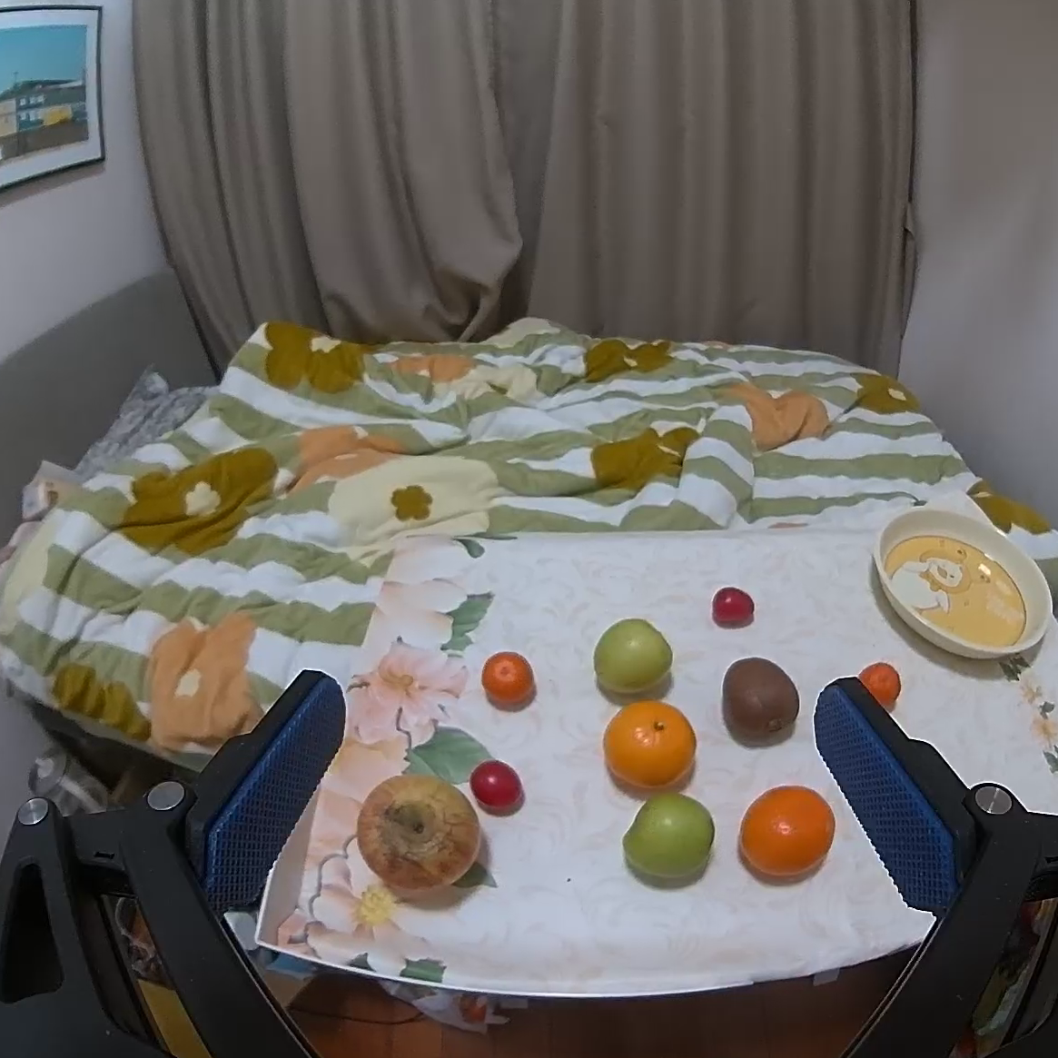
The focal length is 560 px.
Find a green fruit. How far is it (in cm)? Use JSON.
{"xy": [633, 657], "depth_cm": 37.3}
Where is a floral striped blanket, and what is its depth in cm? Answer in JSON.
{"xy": [224, 562], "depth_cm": 77.9}
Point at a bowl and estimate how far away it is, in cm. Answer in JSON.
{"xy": [956, 578], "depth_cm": 46.3}
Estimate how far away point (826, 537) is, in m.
0.531
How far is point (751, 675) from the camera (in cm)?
36.0
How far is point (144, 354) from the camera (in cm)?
110.5
